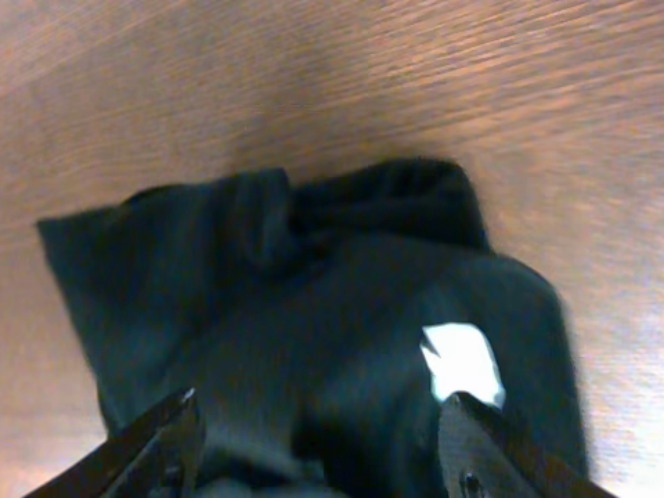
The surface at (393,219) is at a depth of 18.5 centimetres.
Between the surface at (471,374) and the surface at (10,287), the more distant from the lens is the surface at (10,287).
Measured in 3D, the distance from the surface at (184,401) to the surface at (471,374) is 11.9 centimetres.
